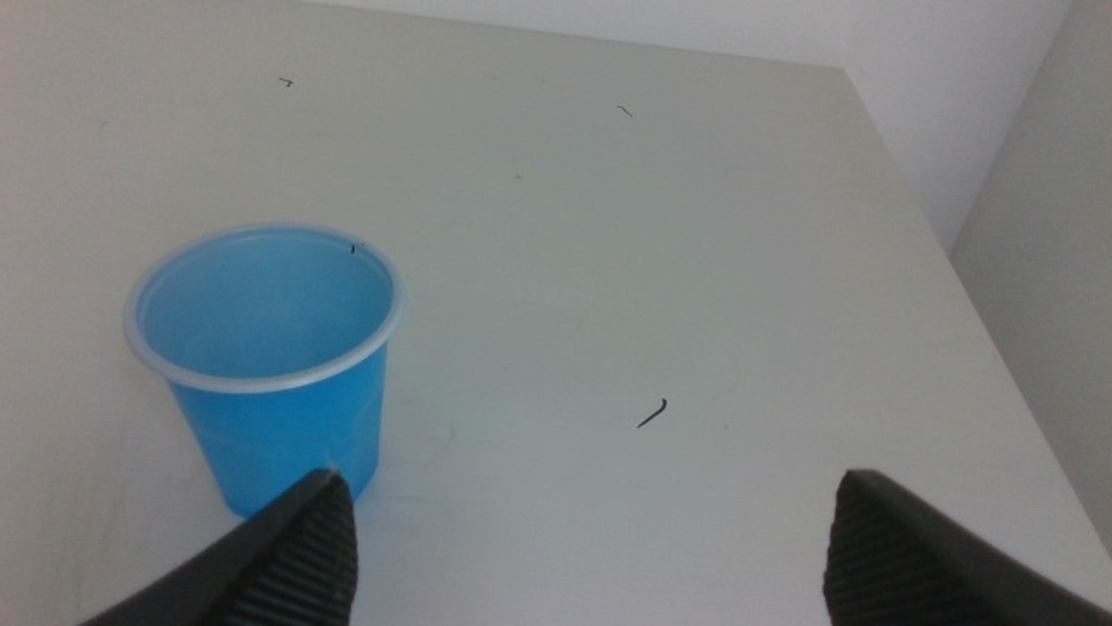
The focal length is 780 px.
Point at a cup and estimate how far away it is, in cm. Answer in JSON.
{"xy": [270, 355], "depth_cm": 25.2}
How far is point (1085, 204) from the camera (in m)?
0.527
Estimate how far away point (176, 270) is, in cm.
22.4
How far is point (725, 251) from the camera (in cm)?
39.5
